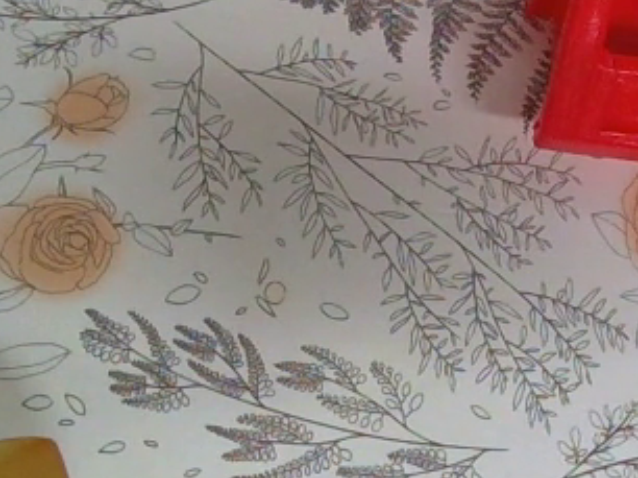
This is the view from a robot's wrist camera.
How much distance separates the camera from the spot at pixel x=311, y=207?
231 millimetres
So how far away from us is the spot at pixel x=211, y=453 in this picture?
215 millimetres
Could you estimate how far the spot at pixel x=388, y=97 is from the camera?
239 millimetres
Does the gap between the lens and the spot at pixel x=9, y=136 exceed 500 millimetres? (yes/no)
no
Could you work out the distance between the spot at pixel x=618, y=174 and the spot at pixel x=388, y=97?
73 millimetres
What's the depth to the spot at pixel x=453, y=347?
222 millimetres
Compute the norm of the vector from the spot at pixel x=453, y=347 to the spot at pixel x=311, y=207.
55 millimetres
